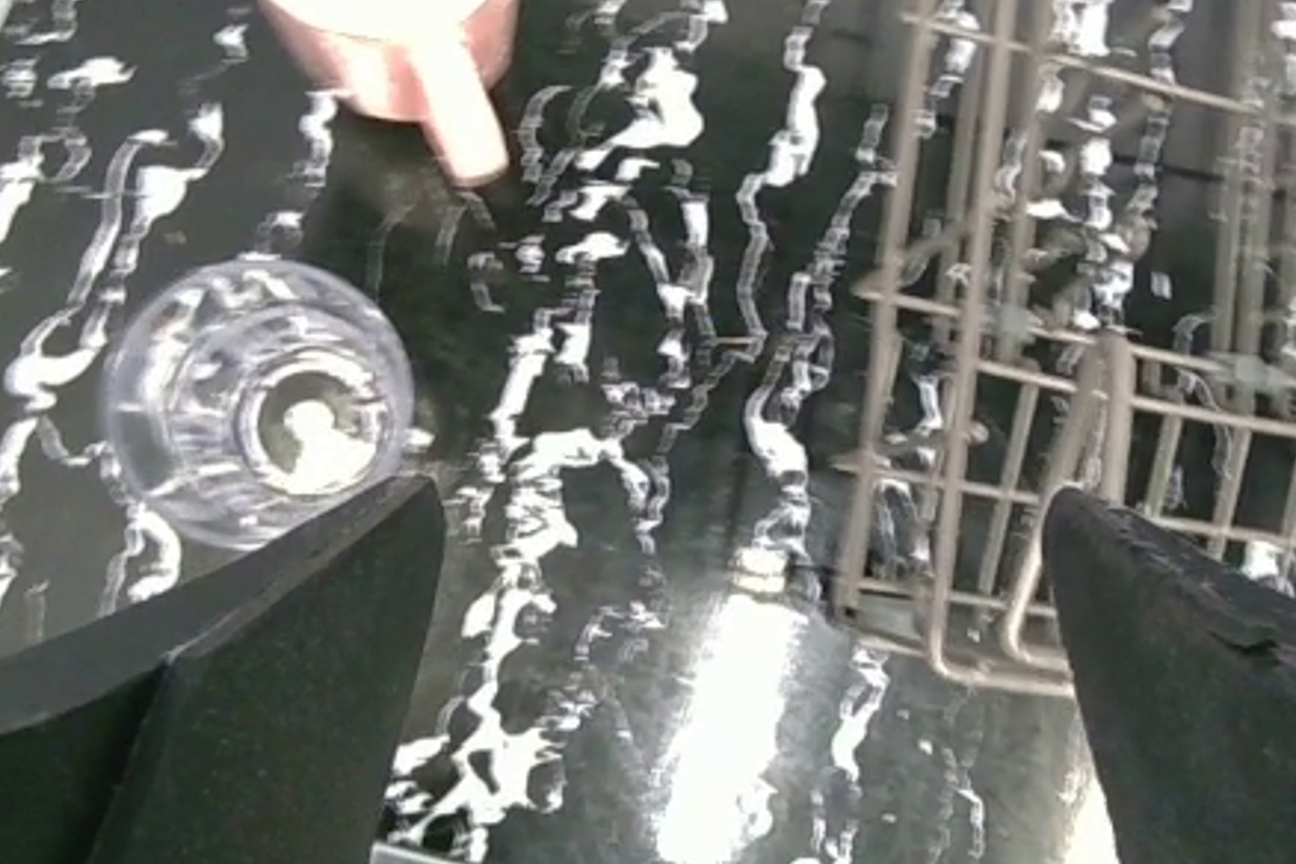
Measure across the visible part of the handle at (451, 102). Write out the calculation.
Real size ≈ 4.3 cm
Edges: (428, 46), (485, 182)
Size in pixels = √((485 - 428)² + (182 - 46)²) = 147 px
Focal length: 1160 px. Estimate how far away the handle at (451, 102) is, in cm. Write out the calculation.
Depth = focal length × real size / size in pixels = 1160 × 4.3 / 147 = 33.9 cm
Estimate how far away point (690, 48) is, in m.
0.461
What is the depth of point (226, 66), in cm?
42.5
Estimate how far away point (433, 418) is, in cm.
42.5
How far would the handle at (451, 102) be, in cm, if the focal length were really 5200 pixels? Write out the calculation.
Depth = focal length × real size / size in pixels = 5200 × 4.3 / 147 = 152.1 cm
